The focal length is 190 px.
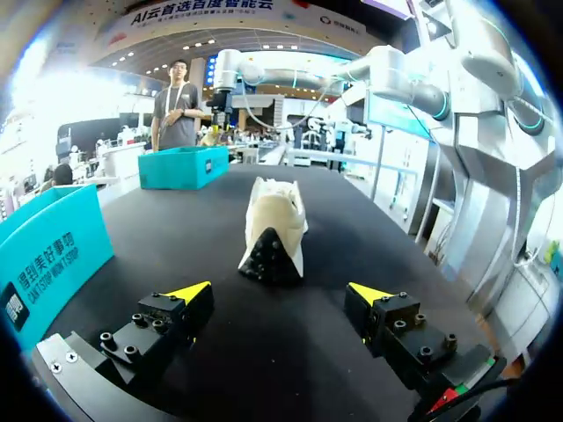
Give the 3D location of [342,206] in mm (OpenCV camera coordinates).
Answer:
(198, -28, 564)

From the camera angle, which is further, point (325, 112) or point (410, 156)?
point (325, 112)

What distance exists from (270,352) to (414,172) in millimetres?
2736

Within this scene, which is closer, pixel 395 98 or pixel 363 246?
pixel 363 246

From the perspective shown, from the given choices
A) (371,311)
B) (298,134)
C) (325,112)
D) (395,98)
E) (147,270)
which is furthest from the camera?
(325,112)

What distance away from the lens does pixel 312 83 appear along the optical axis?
710 mm

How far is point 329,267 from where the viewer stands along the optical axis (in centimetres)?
28.9

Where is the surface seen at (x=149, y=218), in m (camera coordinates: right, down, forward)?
(-0.335, 0.008, 0.393)

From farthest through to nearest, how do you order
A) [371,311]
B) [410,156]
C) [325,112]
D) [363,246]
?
1. [325,112]
2. [410,156]
3. [363,246]
4. [371,311]

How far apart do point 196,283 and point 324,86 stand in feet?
3.010

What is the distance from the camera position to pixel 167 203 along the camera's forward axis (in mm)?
490

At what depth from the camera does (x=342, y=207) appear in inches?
21.70

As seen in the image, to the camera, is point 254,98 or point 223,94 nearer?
point 223,94

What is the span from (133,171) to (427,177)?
2.940m

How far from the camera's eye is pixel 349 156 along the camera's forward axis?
226.2 cm

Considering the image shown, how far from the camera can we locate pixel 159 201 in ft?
1.640

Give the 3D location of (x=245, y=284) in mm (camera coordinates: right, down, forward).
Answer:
(-47, 96, 244)

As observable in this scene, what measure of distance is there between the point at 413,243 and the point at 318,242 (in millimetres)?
249

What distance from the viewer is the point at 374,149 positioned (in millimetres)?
2844

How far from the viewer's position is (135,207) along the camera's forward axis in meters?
0.454

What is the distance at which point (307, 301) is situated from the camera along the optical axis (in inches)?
8.68

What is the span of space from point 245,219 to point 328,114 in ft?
24.129
